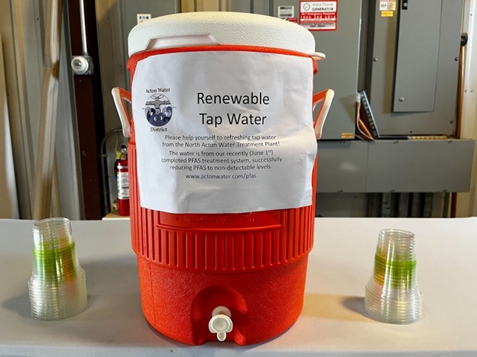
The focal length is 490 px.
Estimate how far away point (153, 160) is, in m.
0.73
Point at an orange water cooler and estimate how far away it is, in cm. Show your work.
Pixel: (215, 239)
Edges: (211, 12), (222, 339)
Size in pixels = sqrt((222 - 211)^2 + (339 - 12)^2) = 327 px
Physical size ≈ 49.0 cm
Distance from the camera = focal length * physical size / size in pixels = 490 * 49.0 / 327 = 73.4 cm
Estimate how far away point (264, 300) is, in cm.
76.7
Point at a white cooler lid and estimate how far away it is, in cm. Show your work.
Pixel: (221, 32)
Edges: (131, 30), (313, 36)
Size in pixels = sqrt((313 - 131)^2 + (36 - 30)^2) = 182 px
Physical size ≈ 25.7 cm
Distance from the camera = focal length * physical size / size in pixels = 490 * 25.7 / 182 = 69.2 cm
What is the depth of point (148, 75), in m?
0.72
